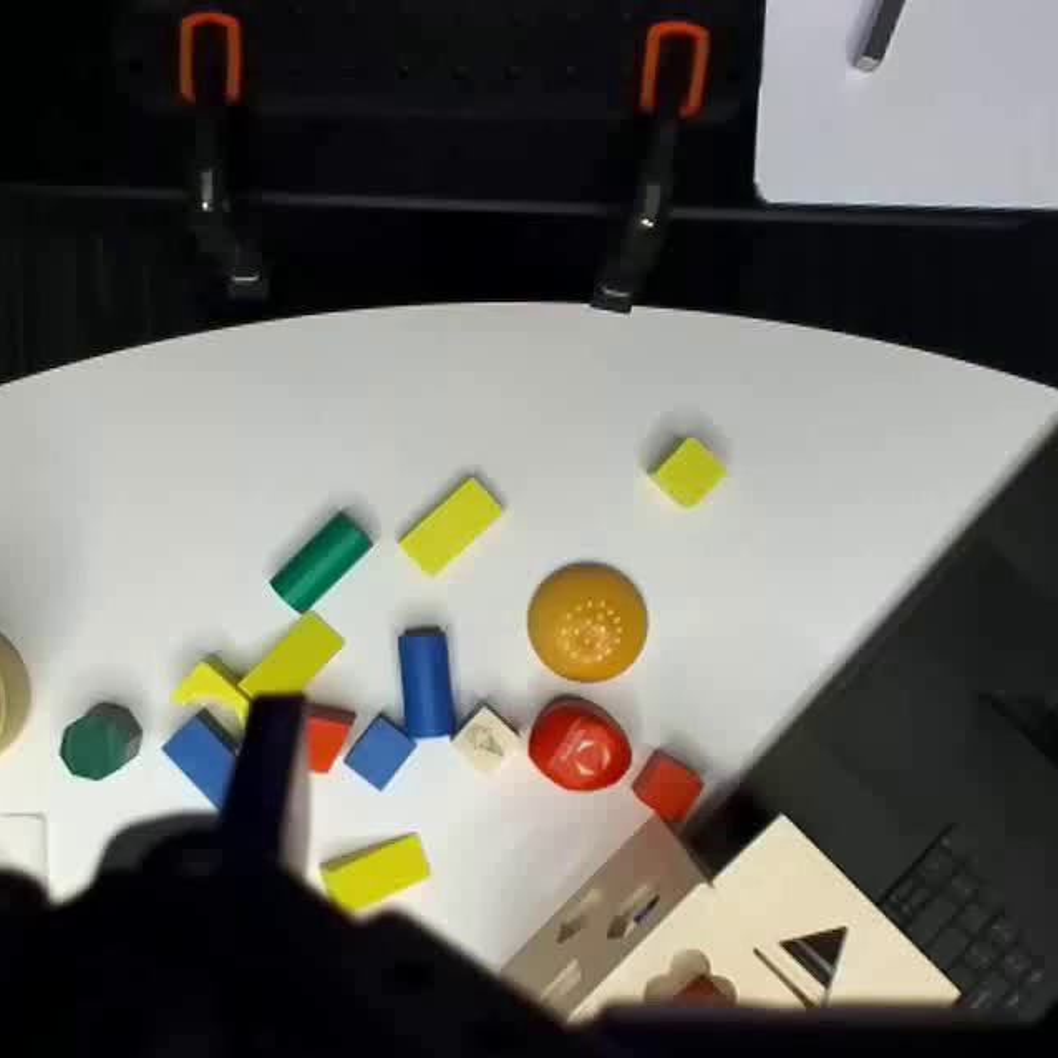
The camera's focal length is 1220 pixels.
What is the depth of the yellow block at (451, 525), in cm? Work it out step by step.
Physical span ≈ 5.9 cm
Opposite edges: (415, 559), (488, 492)
Span in the image = √((488 − 415)² + (559 − 492)²) = 99 px
Distance from the camera = focal length × physical span ÷ span in the image = 1220 × 5.9 ÷ 99 = 72.7 cm
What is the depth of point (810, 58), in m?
0.67
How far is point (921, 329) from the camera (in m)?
1.40
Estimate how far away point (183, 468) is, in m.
0.73
